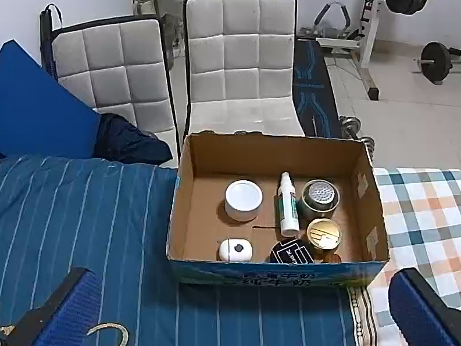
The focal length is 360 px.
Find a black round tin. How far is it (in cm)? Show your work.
Pixel: (290, 252)
Edge pixels: (271, 249), (312, 251)
Apparent size = √((312 - 271)² + (251 - 249)²) = 41 px
Actual size ≈ 6.8 cm
Distance = focal length · actual size / apparent size = 360 · 6.8 / 41 = 59.7 cm
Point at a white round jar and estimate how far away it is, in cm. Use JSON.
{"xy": [243, 199], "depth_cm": 62.3}
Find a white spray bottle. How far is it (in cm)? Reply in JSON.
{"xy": [287, 204], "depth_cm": 62.9}
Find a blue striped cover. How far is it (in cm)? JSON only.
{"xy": [64, 236], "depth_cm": 59.3}
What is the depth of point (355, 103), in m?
1.990
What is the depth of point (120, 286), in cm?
54.6
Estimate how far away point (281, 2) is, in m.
1.110
